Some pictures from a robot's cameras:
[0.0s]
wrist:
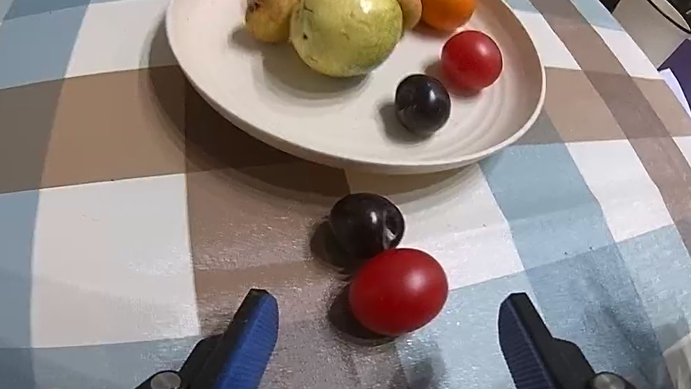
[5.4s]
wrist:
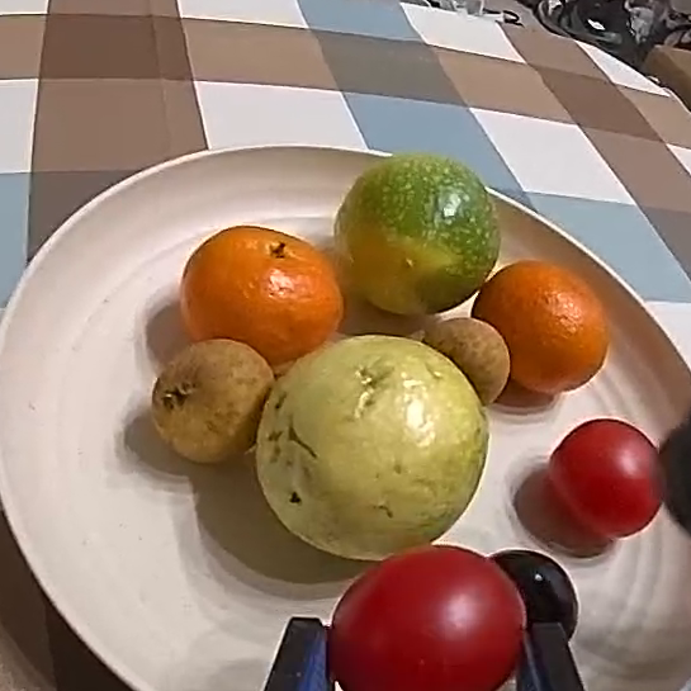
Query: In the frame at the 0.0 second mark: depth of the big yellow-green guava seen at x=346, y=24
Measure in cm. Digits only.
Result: 19.1
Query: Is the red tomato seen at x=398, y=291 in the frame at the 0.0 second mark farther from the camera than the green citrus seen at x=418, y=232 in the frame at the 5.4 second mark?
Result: no
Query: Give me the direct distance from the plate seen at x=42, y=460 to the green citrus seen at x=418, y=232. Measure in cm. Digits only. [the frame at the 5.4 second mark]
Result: 13.0
